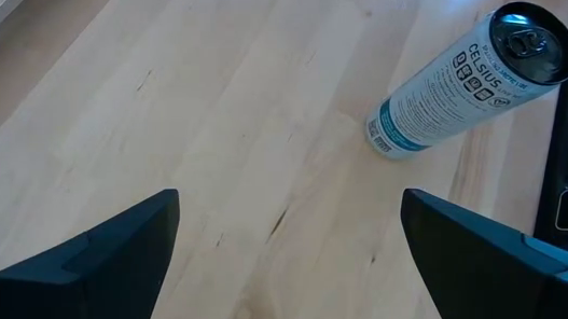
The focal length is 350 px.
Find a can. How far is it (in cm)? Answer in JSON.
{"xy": [506, 64], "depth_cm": 19.0}
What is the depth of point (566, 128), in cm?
37.9
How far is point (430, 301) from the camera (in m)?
0.30
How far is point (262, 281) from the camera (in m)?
0.28
